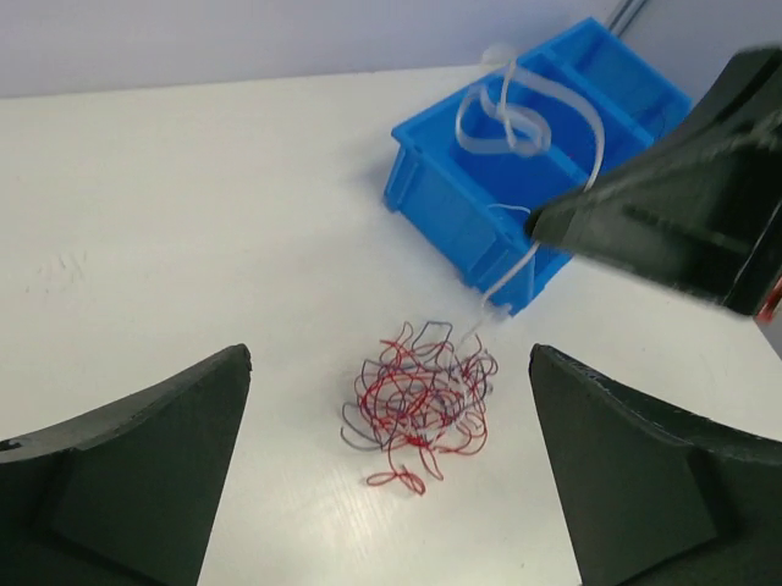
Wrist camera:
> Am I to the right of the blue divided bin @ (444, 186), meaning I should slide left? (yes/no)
No.
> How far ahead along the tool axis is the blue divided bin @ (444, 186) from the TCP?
About 34 cm along the axis.
